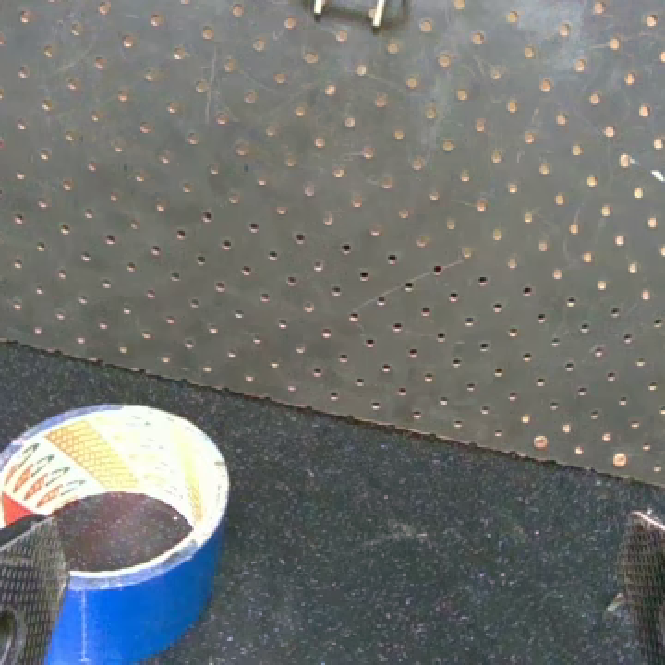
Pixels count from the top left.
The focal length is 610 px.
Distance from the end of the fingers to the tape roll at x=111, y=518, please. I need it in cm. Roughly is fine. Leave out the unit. 22
